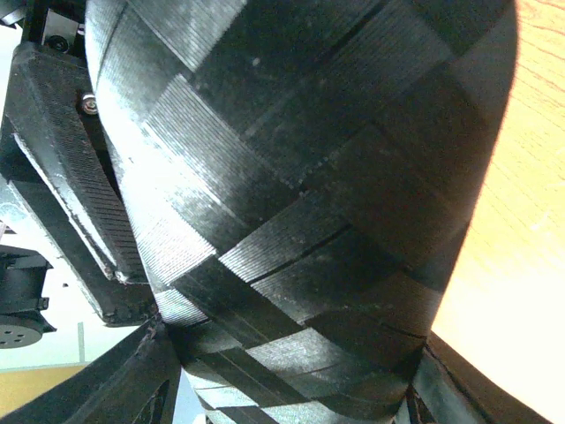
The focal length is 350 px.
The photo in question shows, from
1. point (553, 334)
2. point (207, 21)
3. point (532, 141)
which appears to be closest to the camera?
point (207, 21)

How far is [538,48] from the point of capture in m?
0.249

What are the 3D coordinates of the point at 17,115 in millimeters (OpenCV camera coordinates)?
(-83, -30, 106)

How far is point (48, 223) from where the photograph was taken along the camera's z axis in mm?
105

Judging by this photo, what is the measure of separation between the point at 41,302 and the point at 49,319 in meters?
0.024

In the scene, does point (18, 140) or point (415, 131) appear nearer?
point (415, 131)

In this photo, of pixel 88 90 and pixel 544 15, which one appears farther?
pixel 544 15

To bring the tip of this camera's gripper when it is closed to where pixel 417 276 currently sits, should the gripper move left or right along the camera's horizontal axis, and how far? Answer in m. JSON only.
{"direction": "right", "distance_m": 0.021}

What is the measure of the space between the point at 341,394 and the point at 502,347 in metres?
0.250

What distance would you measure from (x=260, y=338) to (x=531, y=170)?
263 millimetres

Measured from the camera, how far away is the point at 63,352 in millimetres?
1279

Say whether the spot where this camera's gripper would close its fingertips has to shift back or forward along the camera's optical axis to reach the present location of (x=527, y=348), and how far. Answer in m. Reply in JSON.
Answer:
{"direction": "forward", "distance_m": 0.147}

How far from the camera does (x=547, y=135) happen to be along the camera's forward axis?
0.786 ft

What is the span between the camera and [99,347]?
1.287 meters

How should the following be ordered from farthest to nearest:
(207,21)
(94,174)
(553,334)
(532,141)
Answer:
1. (532,141)
2. (553,334)
3. (94,174)
4. (207,21)

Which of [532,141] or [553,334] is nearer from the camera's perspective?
[553,334]

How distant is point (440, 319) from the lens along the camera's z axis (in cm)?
31.1

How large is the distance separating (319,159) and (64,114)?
9.0 centimetres

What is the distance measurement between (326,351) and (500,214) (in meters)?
0.259

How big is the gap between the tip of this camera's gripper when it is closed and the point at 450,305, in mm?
259

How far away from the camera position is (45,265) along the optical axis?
0.377 meters

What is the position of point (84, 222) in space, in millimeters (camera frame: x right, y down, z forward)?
(-54, 3, 93)

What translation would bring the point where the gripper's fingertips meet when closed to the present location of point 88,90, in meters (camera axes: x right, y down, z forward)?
(-0.064, -0.071, 0.014)

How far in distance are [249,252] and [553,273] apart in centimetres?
25.8

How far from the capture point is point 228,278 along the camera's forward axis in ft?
0.209

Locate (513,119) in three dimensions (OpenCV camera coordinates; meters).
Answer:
(0.177, -0.070, 0.262)

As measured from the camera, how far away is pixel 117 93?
0.051 m
